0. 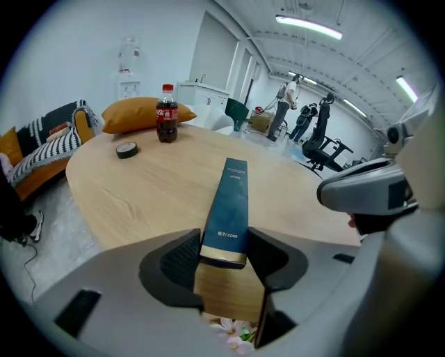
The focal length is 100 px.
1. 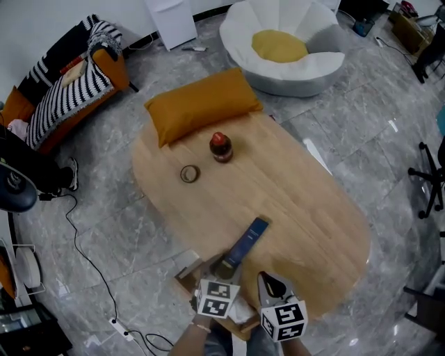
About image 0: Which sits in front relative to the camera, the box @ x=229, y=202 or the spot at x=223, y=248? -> the spot at x=223, y=248
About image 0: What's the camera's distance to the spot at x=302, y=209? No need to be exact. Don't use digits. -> eight inches
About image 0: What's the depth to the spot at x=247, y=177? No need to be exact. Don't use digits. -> five inches
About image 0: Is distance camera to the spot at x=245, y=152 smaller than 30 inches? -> yes
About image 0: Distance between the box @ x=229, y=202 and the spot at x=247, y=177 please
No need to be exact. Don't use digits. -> two inches
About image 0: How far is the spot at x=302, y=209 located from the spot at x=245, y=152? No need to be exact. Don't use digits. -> nine inches
